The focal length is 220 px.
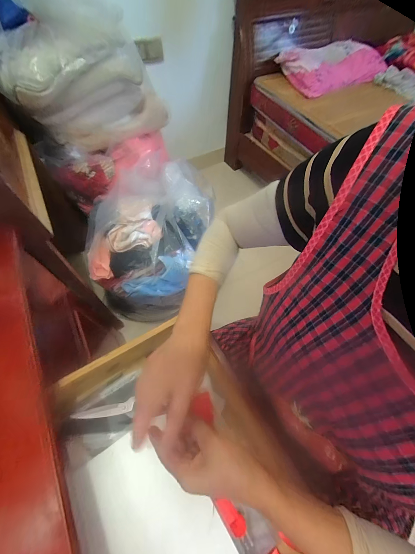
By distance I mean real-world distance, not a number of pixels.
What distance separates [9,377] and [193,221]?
27.82 inches

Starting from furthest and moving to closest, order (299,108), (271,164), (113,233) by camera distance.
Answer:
(271,164)
(299,108)
(113,233)

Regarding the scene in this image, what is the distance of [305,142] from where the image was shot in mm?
1203

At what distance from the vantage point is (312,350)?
23.1 cm

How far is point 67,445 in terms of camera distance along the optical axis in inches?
14.02

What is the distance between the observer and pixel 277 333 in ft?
0.934

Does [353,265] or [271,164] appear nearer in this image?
[353,265]

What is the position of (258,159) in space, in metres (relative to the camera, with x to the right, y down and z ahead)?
(0.372, -0.858, 1.625)

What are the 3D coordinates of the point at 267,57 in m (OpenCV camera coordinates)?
(0.289, -1.059, 1.076)

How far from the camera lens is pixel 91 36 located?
736 mm

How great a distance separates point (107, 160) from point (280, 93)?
2.913ft

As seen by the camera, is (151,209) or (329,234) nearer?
(329,234)

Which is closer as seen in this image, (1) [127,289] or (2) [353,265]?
(2) [353,265]

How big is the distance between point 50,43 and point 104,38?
0.538ft

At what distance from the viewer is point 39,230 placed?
531mm

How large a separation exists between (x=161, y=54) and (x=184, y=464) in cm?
154.4

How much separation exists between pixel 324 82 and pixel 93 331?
5.203 ft

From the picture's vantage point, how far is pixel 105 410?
0.992 ft

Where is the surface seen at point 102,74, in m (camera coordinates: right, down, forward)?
(-0.331, -0.636, 0.701)

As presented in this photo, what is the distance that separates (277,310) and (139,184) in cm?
81.5

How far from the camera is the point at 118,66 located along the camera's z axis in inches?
27.44

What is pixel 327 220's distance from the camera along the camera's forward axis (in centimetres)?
21.5

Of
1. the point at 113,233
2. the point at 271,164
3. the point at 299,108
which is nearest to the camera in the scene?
the point at 113,233
